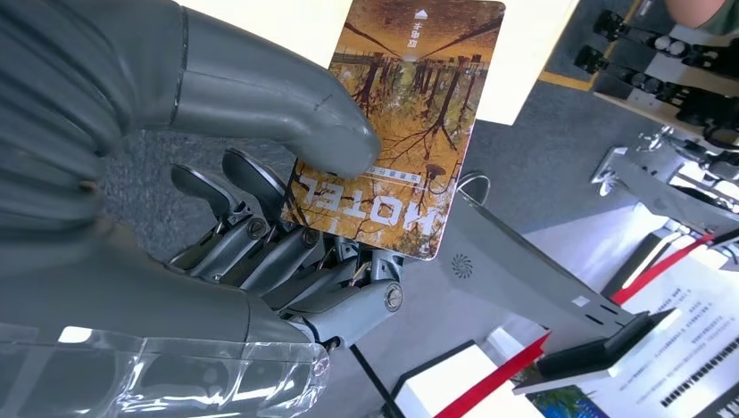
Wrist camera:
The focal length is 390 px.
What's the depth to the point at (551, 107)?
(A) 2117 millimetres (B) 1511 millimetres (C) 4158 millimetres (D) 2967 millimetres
(A) 2117 millimetres
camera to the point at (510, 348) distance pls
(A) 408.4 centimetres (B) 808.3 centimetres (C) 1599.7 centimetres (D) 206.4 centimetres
(A) 408.4 centimetres
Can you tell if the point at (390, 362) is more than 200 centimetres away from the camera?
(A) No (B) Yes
(B) Yes
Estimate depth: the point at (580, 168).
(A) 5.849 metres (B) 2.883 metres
(B) 2.883 metres
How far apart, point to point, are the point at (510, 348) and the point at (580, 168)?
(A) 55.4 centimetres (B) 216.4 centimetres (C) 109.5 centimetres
(B) 216.4 centimetres
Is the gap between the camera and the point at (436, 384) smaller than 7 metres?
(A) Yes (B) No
(A) Yes
